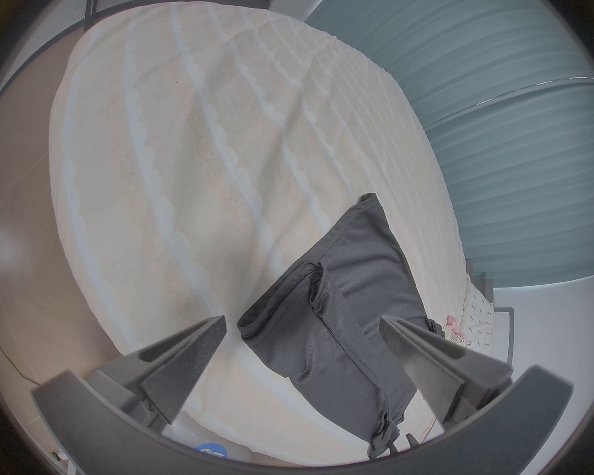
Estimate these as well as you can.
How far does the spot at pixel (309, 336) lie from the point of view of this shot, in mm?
163

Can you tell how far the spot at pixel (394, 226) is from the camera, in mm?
298

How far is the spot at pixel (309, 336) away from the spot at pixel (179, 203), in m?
0.176

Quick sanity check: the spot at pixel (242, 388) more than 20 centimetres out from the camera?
no

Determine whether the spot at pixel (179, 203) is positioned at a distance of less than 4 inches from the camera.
no

